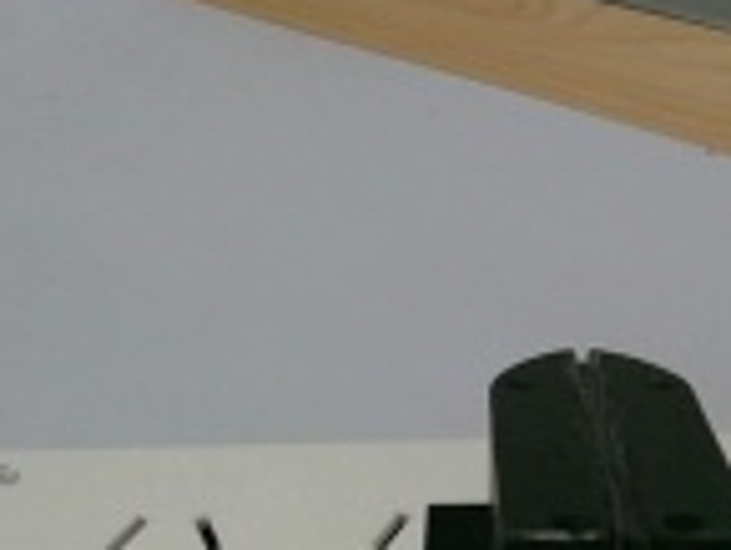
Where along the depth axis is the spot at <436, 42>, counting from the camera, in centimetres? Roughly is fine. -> 39 cm
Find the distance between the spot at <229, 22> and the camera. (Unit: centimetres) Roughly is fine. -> 38 cm
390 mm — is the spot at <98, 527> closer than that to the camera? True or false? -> true
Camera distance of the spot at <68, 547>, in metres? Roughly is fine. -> 0.18 m
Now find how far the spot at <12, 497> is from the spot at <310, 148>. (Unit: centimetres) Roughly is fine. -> 15 cm
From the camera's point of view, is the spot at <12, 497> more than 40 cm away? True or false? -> false
